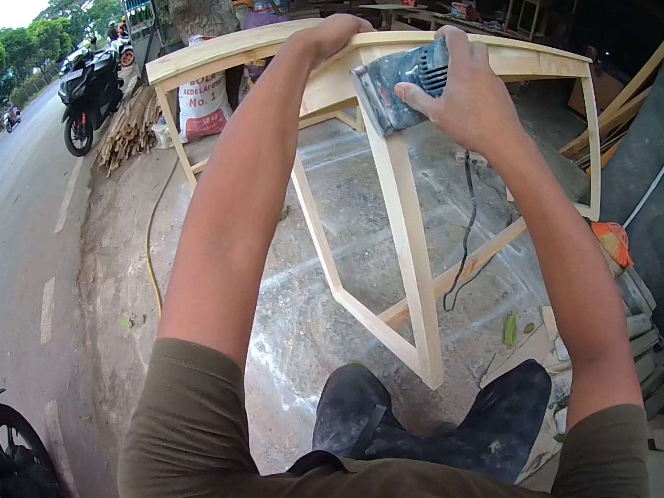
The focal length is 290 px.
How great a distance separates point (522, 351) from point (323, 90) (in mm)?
1094

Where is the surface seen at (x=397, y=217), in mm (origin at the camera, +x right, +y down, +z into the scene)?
(102, -48, 447)

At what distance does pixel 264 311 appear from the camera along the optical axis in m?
1.063

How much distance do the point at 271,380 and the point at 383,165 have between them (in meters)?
0.798

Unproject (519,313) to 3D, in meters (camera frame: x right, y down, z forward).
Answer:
(0.757, 0.266, 0.993)

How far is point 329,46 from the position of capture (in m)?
0.300

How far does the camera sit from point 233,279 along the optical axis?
227mm

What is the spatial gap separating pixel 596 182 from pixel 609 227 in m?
0.609

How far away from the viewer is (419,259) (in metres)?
0.471

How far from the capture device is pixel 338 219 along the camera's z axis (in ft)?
4.397

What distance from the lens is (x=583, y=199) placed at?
147.0 cm

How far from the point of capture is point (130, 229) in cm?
136.3

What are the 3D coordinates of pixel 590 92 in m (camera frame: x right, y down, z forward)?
(1.038, -0.638, 0.701)

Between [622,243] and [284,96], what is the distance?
1.886 m

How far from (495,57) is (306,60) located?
0.423 m

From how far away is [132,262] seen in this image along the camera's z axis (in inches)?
47.36

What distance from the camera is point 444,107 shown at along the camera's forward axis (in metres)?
0.250

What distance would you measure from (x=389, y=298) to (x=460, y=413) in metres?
0.505
